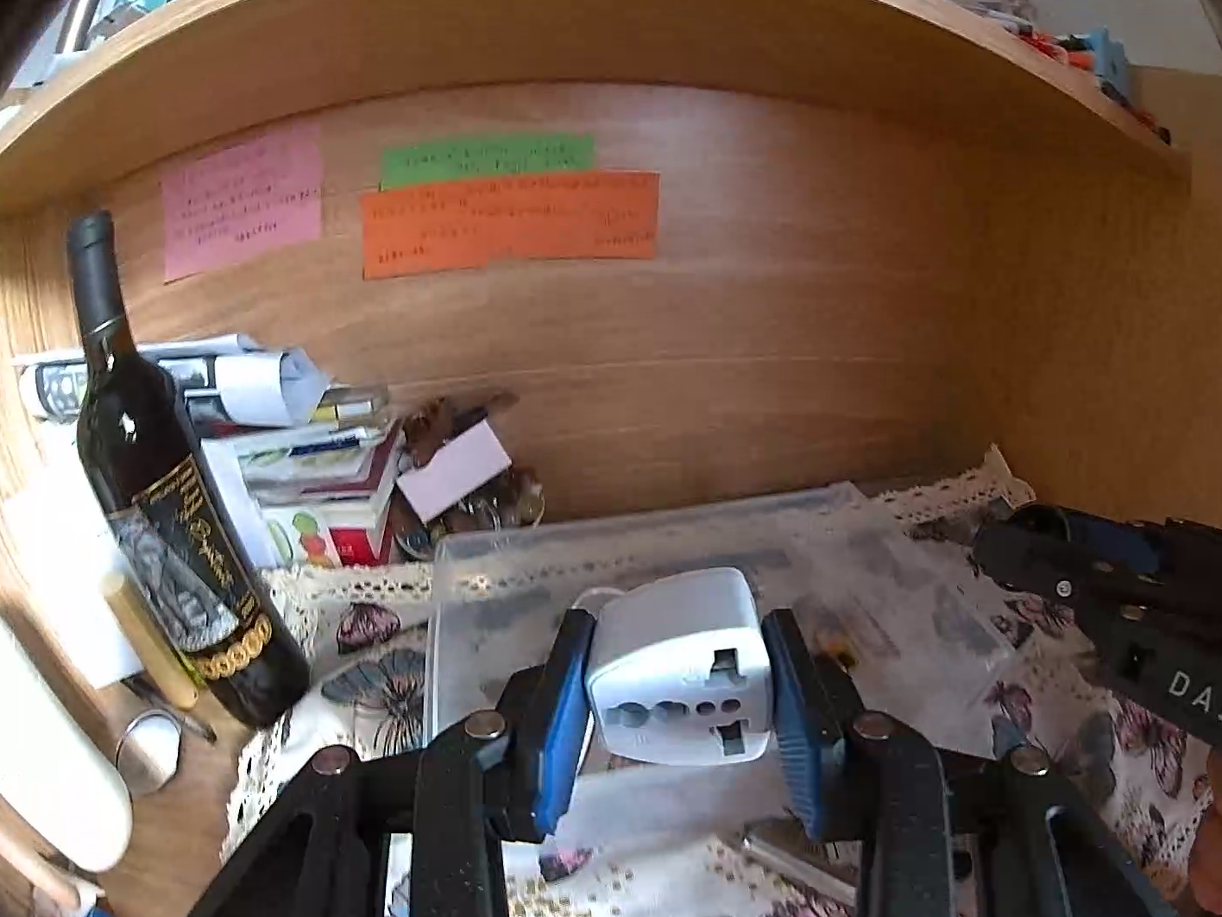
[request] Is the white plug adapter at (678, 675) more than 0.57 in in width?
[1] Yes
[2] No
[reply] [1]
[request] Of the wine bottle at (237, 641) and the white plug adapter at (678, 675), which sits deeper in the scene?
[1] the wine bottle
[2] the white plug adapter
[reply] [1]
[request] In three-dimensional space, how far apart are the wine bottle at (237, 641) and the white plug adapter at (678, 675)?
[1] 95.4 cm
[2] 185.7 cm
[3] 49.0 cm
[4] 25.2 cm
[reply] [4]
